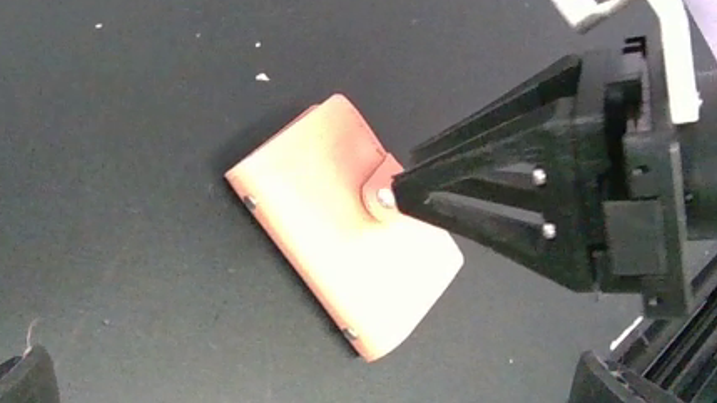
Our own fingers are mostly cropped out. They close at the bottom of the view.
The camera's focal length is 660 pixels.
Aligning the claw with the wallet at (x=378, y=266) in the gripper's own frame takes 28 mm right and 98 mm down.
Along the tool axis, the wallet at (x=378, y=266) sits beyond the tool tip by 178 mm.
